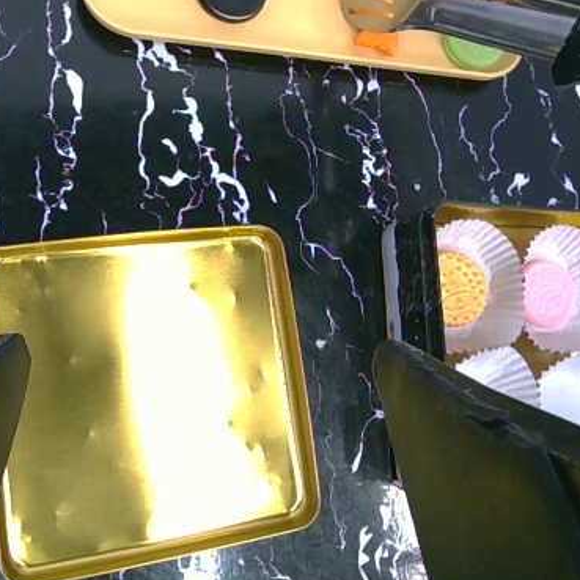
**Which side of the orange cookie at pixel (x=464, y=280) do I put my fingers on to slide it closer to the gripper, left or right, in the camera view?**
Right.

**Would tapping the gold tin at pixel (x=164, y=444) from the left move it closer to the middle of the image?**
Yes.

**Was the camera aimed too far right to have the orange cookie centred?**
No.

**If the robot grabbed at the view's centre and missed the gold tin at pixel (x=164, y=444), on which side of the gold tin at pixel (x=164, y=444) did that attempt land, left or right?**
Right.

